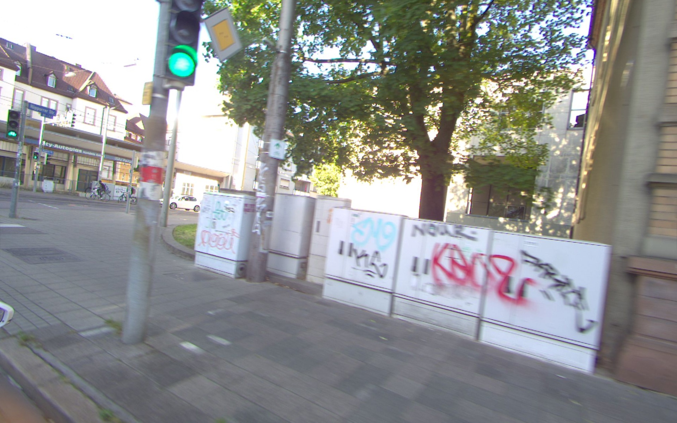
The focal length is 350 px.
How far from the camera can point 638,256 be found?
11.9 feet

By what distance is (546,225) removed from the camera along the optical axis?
69.5 ft

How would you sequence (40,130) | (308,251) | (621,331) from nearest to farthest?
(621,331) < (308,251) < (40,130)

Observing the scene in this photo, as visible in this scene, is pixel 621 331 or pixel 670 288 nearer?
pixel 670 288

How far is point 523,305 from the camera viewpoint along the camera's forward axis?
4.04 metres

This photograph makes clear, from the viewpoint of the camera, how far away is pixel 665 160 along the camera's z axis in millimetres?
3624

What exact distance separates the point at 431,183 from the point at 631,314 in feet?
18.8

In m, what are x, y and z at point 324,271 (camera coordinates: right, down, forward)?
(-0.26, 0.84, 5.93)

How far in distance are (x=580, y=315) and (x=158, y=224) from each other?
440 centimetres

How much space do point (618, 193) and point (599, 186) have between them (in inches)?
115

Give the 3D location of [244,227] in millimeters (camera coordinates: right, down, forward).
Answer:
(-1680, 116, 6122)

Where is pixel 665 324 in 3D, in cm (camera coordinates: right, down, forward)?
(328, 100, 350)

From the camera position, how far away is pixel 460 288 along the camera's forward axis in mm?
4408

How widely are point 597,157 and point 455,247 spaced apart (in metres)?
5.93

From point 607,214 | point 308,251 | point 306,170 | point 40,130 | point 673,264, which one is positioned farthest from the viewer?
point 40,130

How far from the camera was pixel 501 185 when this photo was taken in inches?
264

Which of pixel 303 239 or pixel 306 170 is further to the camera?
pixel 306 170

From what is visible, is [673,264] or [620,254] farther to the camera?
[620,254]

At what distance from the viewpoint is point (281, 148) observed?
5900 mm

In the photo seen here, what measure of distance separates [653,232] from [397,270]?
9.23 ft

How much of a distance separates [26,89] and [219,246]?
60.0 meters

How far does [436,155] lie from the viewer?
347 inches

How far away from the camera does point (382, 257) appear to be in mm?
4985
